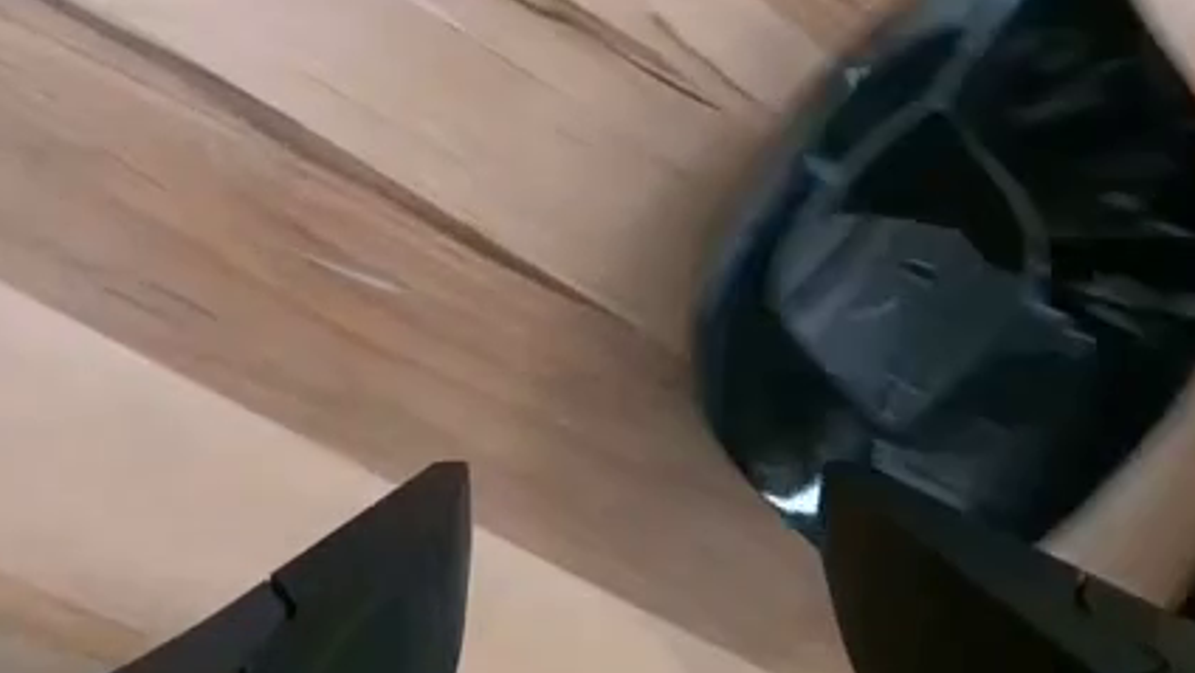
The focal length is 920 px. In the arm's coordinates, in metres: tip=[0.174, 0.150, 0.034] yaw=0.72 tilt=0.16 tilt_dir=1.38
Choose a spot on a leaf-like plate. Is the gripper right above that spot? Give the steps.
Leaf-like plate: at (979, 339)
Going straight down, the gripper lands at: (599, 371)
Offset right in the picture: about 0.060 m
Offset up in the picture: about 0.009 m
Picture right, in the arm's axes = (cos(yaw), sin(yaw)) = (cos(0.72), sin(0.72)) = (0.752, 0.659)
Picture up, in the arm's axes = (-sin(yaw), cos(yaw)) = (-0.659, 0.752)
Move = offset right * picture right + offset up * picture up = 0.060 * (0.752, 0.659) + 0.009 * (-0.659, 0.752) = (0.039, 0.046) m
New position = tip + move = (0.174, 0.150) + (0.039, 0.046) = (0.213, 0.196) m
Distance to move = sqrt(0.039^2 + 0.046^2) = 0.060 m
Lined up (within 0.02 m)? 0.060 >= 0.02, so no
